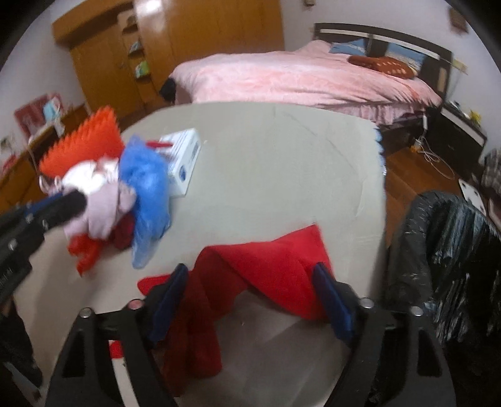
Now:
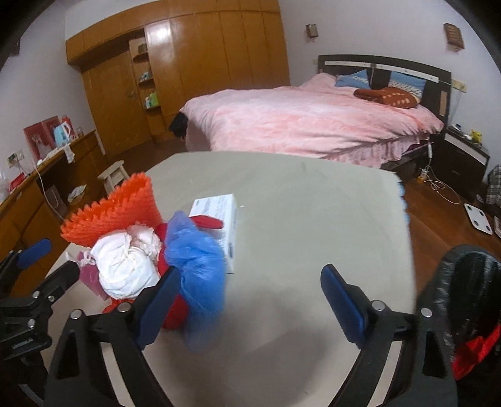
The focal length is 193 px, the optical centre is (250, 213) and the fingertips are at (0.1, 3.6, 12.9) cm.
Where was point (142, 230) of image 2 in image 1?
[108, 161]
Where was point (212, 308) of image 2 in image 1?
[152, 216]
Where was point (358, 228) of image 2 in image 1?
[321, 158]
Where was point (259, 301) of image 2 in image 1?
[205, 219]
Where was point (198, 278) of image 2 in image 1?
[140, 186]
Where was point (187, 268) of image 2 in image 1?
[132, 179]
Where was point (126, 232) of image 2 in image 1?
[93, 161]
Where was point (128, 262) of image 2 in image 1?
[90, 183]
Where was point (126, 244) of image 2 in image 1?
[90, 170]
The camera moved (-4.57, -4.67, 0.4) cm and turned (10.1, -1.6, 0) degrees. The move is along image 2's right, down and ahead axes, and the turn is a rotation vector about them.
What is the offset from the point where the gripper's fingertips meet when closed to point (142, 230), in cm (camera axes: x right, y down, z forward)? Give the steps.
Match in image 1: (108, 161)
Lens distortion: too large to triangulate
Depth ~ 18.2 cm
Right of the camera ~ -11.5 cm
Down from the camera ~ 1.8 cm
Offset = (right, down, depth) - fingertips = (-11.5, 1.8, 18.2) - (0.1, 3.6, 12.9) = (-11.6, -1.8, 5.3) cm
Between the fingers? no
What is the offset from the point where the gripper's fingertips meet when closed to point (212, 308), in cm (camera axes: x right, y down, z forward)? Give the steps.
Match in image 1: (152, 216)
Lens distortion: too large to triangulate
Depth ~ 14.1 cm
Right of the camera ~ -3.1 cm
Down from the camera ~ 7.7 cm
Offset = (right, down, depth) - fingertips = (-3.1, 7.7, 14.1) - (0.1, 3.6, 12.9) = (-3.2, 4.1, 1.2) cm
Between the fingers? no
